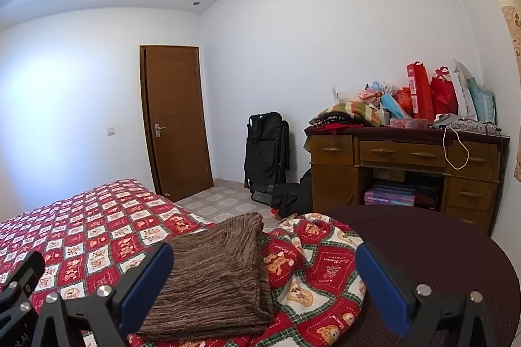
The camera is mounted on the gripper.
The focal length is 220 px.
Operator: Which way could the door at (176, 119) slide in the image and risk hitting the folded black chair at (265, 152), left or right?
[a] left
[b] right
Robot: [b] right
Operator: Compared with the folded black chair at (265, 152), which side edge of the frame is the door at (176, 119) farther from, left or right?
[a] left
[b] right
Robot: [b] right
